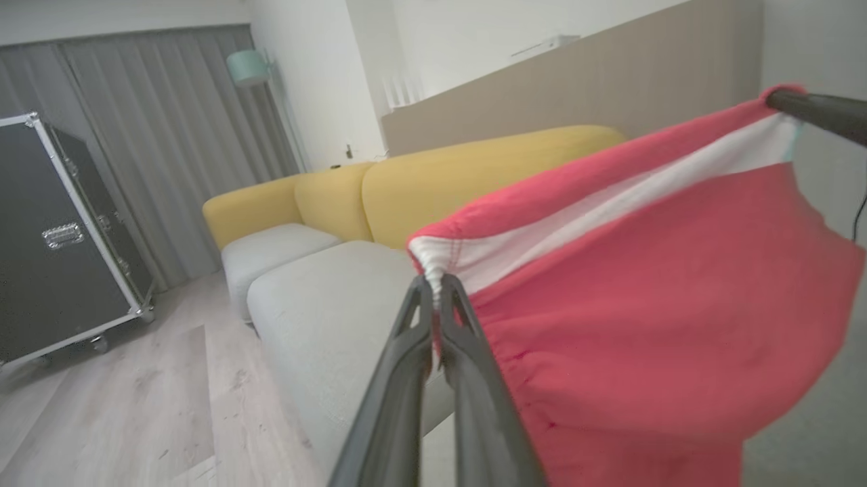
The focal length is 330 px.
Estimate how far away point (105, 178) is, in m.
2.488
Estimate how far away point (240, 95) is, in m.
2.967
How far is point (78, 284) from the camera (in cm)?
171.7
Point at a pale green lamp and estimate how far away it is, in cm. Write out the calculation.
Location: (247, 67)
Edges: (229, 72), (268, 63)
Apparent size = sqrt((268 - 229)**2 + (72 - 63)**2) = 40 px
Real size ~ 30.8 cm
Depth = focal length * real size / apparent size = 330 * 30.8 / 40 = 254.1 cm
